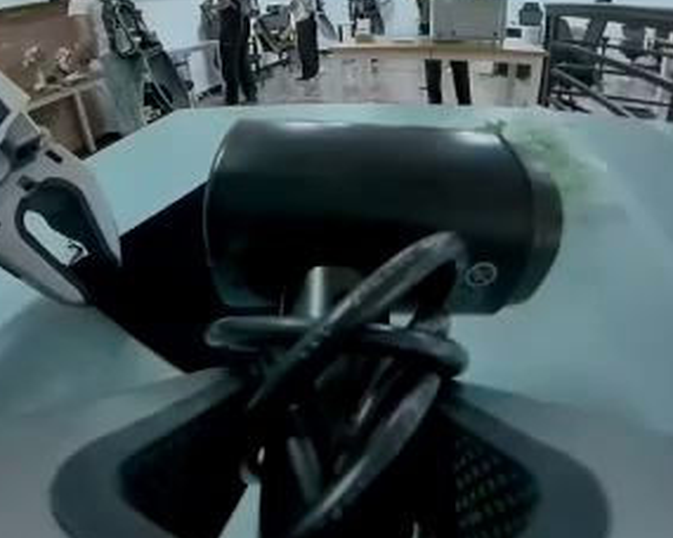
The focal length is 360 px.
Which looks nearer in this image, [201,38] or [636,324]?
[636,324]

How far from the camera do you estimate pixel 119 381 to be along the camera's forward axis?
0.217m

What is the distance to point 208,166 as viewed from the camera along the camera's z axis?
484 mm

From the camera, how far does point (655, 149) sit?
17.92 inches

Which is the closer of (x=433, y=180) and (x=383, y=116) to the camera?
(x=433, y=180)

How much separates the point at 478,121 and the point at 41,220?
0.704 m

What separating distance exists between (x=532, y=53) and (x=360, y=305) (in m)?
2.027

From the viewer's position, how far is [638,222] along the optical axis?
313 mm

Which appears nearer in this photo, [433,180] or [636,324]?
[433,180]

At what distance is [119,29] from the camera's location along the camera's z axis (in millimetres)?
1449

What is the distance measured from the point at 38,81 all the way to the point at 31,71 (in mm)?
96

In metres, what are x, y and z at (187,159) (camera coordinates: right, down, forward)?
(-0.234, -0.166, 0.512)

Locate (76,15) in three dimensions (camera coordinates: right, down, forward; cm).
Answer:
(-141.7, -130.7, 134.0)

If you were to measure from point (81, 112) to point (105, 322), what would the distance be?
338.9 centimetres

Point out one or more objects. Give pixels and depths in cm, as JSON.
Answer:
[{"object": "hair dryer", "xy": [371, 218], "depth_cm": 10.6}]

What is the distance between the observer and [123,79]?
1636mm

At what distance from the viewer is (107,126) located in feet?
9.526

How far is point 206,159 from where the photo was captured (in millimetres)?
507
